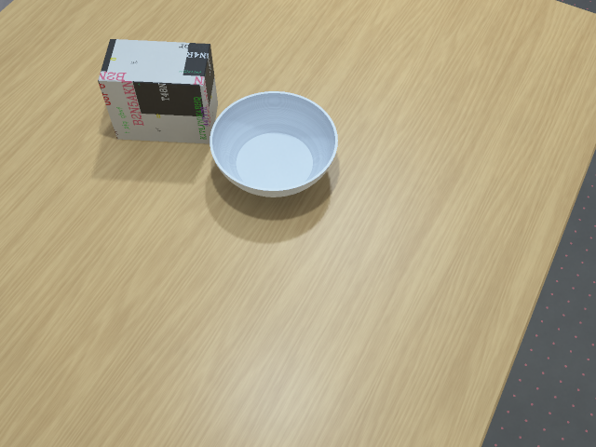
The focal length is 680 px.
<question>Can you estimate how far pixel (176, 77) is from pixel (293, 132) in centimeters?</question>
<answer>12.4 cm</answer>
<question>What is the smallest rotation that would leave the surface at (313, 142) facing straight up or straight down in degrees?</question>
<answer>50°</answer>
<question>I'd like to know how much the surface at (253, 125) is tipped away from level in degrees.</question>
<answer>52°</answer>
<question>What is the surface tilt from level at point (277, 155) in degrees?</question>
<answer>0°</answer>
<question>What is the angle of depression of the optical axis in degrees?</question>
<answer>58°</answer>
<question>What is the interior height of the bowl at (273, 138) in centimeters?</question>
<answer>3.5 cm</answer>
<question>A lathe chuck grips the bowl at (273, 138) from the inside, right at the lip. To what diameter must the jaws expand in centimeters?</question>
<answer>10.9 cm</answer>
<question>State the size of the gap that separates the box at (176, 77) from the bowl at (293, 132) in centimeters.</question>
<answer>1.0 cm</answer>
